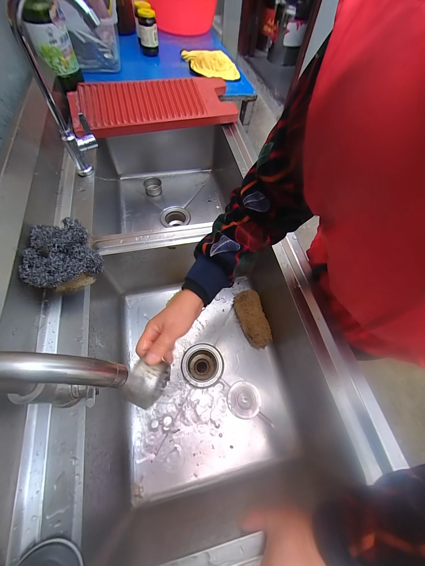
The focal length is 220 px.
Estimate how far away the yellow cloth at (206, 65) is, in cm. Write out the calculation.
Endpoints: (180, 53), (240, 79)
Physical size ≈ 26.9 cm
Apparent size = √((240 − 180)² + (79 − 53)²) = 65 px
Depth = focal length × physical size ÷ apparent size = 220 × 26.9 ÷ 65 = 91.0 cm
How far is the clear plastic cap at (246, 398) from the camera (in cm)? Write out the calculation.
Endpoints: (244, 380), (244, 419)
Physical size ≈ 9.8 cm
Apparent size = 419 − 380 = 39 px
Depth = focal length × physical size ÷ apparent size = 220 × 9.8 ÷ 39 = 55.3 cm
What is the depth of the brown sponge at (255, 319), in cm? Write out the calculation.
Endpoints: (242, 291), (262, 348)
Physical size ≈ 17.7 cm
Apparent size = √((262 − 242)² + (348 − 291)²) = 60 px
Depth = focal length × physical size ÷ apparent size = 220 × 17.7 ÷ 60 = 64.9 cm
